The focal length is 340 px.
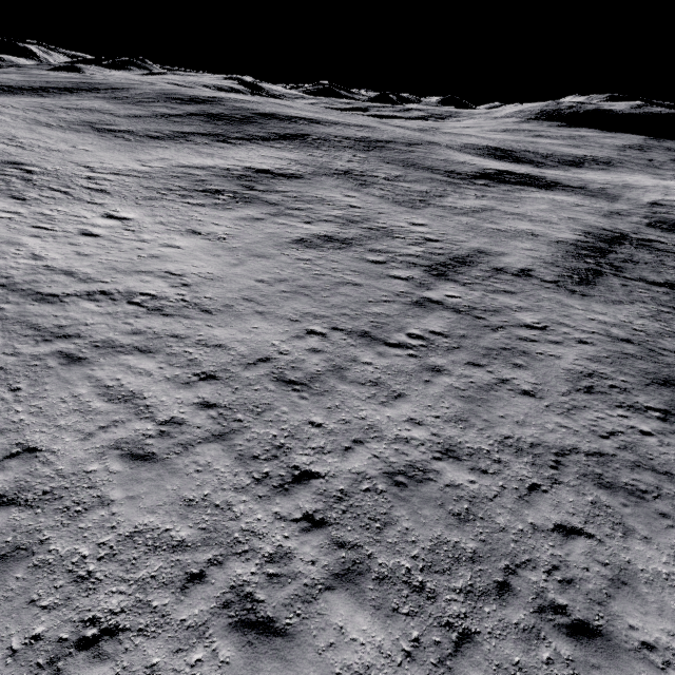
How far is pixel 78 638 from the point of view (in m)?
4.99

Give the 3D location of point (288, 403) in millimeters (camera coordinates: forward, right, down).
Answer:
(9570, -1391, 1869)

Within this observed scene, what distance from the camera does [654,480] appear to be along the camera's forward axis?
30.4ft

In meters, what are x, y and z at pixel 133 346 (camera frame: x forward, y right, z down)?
(10.40, -6.29, 0.28)

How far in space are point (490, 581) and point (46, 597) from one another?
7760 mm

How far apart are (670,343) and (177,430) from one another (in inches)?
812

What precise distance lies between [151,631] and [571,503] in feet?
30.3

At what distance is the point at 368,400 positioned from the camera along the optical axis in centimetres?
1022

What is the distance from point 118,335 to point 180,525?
6791 millimetres

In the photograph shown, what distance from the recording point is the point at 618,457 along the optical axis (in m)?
9.77

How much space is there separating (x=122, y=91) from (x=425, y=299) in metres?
96.4

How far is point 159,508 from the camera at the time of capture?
6668 millimetres

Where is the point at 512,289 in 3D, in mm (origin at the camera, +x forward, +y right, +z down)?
(18078, 9350, -2570)

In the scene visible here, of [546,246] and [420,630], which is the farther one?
[546,246]

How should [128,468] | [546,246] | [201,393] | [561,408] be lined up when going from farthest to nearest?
[546,246], [561,408], [201,393], [128,468]

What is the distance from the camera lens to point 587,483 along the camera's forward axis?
8.93 metres

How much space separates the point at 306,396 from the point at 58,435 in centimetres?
583

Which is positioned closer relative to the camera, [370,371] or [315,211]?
[370,371]

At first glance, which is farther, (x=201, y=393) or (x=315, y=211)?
(x=315, y=211)

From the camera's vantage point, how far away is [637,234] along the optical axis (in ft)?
94.6

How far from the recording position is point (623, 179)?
166 feet

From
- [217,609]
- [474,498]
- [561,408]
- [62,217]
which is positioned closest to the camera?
[217,609]

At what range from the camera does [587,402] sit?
11531 mm
